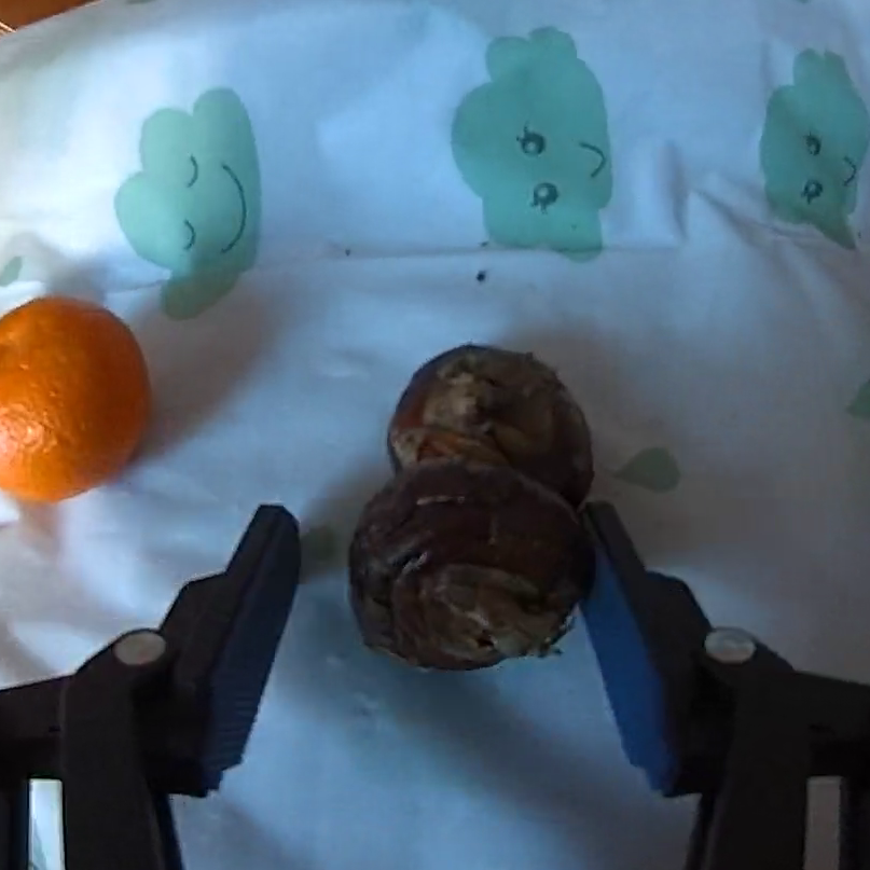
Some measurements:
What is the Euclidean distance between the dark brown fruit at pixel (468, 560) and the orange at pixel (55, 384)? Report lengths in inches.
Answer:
3.5
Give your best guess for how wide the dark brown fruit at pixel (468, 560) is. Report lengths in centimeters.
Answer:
3.8
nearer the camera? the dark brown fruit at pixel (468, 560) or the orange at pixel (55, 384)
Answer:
dark brown fruit
